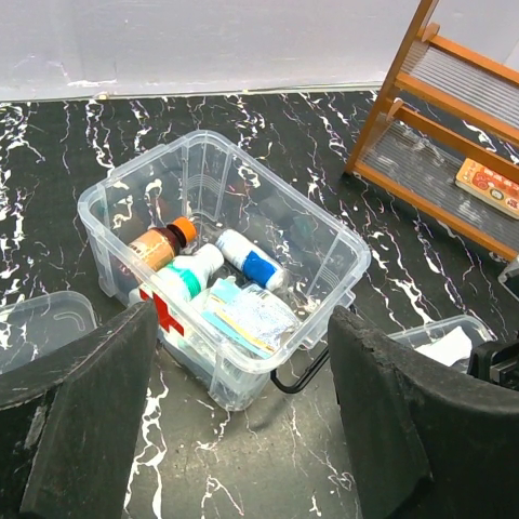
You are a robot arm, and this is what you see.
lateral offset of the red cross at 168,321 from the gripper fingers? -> Looks like 6.7 cm to the left.
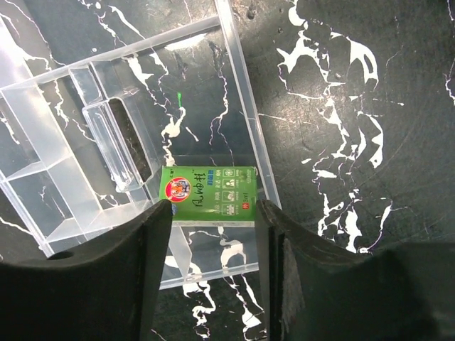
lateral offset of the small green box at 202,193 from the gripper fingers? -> Looks like 0.5 cm to the left.
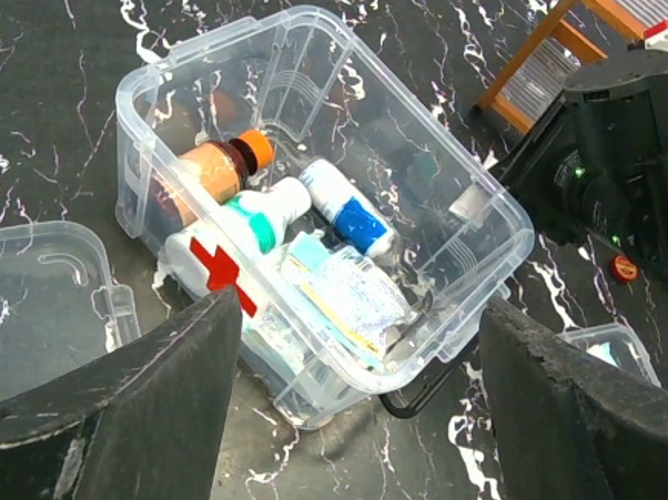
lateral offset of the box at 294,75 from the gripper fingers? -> Looks like 5.0 cm to the left.
